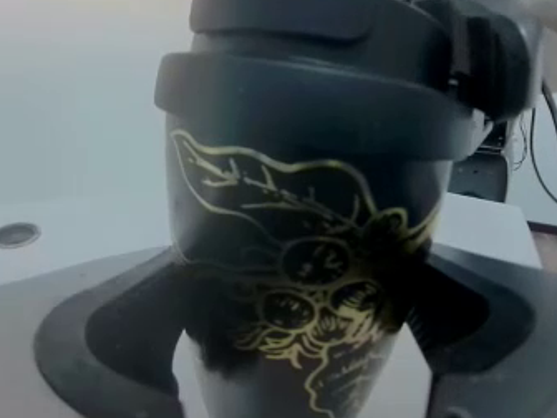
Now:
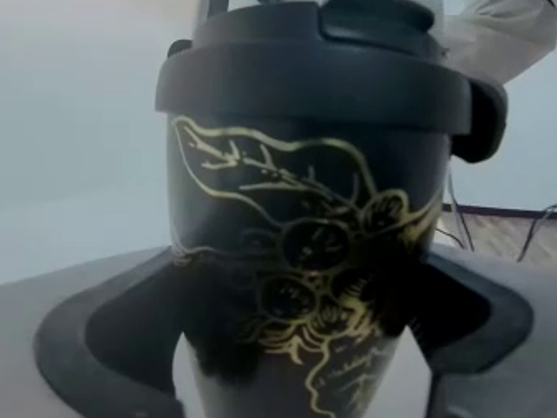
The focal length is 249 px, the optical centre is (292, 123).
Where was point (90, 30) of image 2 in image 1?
[183, 42]
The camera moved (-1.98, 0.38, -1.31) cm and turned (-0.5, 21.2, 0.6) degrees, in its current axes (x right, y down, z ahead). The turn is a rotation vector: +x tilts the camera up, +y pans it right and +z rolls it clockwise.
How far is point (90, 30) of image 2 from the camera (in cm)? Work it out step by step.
In image 1: (183, 42)
Lens distortion: too large to triangulate
Estimated depth ~ 63.9 cm
